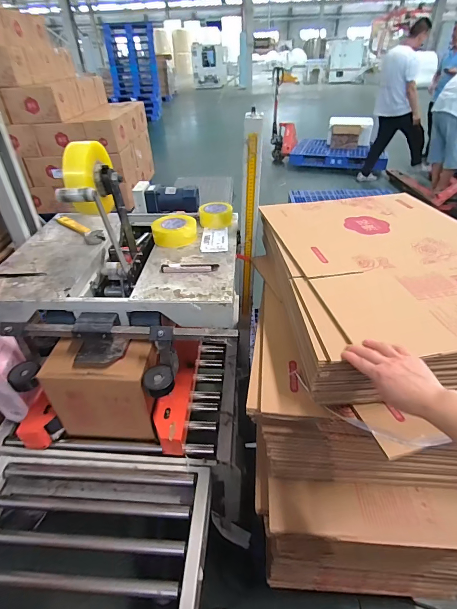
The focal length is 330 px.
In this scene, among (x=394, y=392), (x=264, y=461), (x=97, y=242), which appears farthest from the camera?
(x=97, y=242)

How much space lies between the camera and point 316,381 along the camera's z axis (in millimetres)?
587

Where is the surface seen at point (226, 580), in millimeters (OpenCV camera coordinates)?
(-6, 922, 1111)

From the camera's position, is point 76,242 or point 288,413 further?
point 76,242

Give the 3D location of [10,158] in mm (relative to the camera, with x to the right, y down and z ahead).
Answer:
(-661, -444, 1011)

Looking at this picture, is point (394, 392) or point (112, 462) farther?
point (112, 462)

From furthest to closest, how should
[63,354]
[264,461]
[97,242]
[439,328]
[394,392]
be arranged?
[97,242] > [63,354] > [264,461] > [439,328] > [394,392]

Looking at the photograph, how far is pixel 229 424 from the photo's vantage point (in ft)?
3.286

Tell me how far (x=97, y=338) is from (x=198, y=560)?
1.912ft

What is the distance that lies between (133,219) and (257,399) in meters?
0.856

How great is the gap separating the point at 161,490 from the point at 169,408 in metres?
0.245

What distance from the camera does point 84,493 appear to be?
0.966m

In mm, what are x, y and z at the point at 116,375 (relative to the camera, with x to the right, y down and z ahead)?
(-268, 171, 798)

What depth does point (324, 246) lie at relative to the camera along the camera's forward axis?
837mm

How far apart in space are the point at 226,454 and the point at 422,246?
0.747 meters

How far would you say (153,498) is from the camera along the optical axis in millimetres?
961

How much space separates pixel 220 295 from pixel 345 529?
545mm

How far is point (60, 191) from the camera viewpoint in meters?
0.729

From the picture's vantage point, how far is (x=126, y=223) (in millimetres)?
899

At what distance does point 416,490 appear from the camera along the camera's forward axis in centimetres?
69.3

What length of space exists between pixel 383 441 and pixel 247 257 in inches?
26.83

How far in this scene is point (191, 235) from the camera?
104.7cm

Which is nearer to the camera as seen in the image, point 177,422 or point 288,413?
point 288,413
